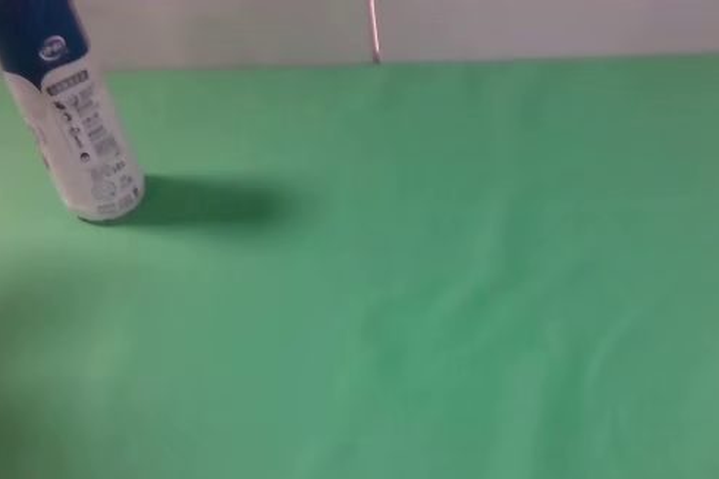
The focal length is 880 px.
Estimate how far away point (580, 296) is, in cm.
48.9
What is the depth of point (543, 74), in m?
0.636
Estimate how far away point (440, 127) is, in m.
0.601
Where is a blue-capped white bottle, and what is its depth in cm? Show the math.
Location: (40, 40)
Edge pixels: (25, 117), (104, 85)
Size in pixels = √((104 − 25)² + (117 − 85)²) = 85 px
Real size ≈ 4.6 cm
Distance from the camera = focal length × real size / size in pixels = 880 × 4.6 / 85 = 47.6 cm
